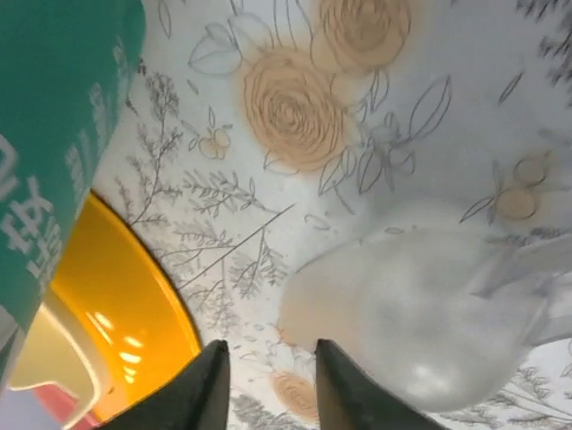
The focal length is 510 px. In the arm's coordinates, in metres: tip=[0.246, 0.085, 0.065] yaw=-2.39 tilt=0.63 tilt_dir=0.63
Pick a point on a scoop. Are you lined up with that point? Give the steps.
Scoop: at (434, 299)
Spot straight below the gripper: (374, 235)
Offset right in the image ≈ 0.027 m
Offset up in the image ≈ -0.018 m
Image right, in the arm's axes = (cos(yaw), sin(yaw)) = (cos(-2.39), sin(-2.39)) = (-0.731, -0.683)
Image up, in the arm's axes = (-sin(yaw), cos(yaw)) = (0.683, -0.731)
Move = offset right · image right + offset up · image up = 0.027 · (-0.731, -0.683) + (-0.018) · (0.683, -0.731) = (-0.032, -0.005) m
Target = tip + move = (0.246, 0.085) + (-0.032, -0.005) = (0.214, 0.080) m
Length of the move = √((-0.032)² + (-0.005)²) = 0.032 m
Lined up (within 0.02 m)? 0.032 ≥ 0.02, so no
